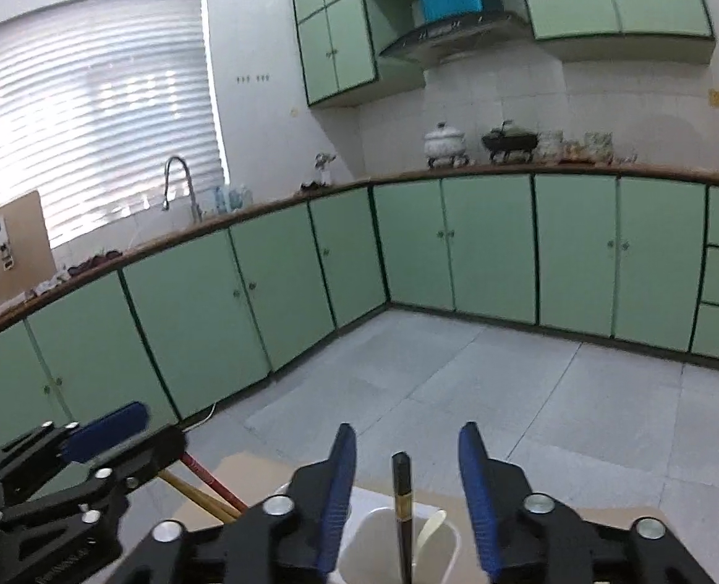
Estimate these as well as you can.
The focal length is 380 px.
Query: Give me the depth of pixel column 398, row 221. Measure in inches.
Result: approx. 81.2in
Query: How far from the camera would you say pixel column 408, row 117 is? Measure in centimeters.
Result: approx. 239.4cm
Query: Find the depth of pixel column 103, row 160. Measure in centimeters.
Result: approx. 155.3cm
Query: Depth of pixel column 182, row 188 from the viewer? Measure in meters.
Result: approx. 1.877m
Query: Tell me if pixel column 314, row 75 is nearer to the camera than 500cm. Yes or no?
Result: yes
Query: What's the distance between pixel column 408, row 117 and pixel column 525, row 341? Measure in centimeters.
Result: approx. 168.2cm
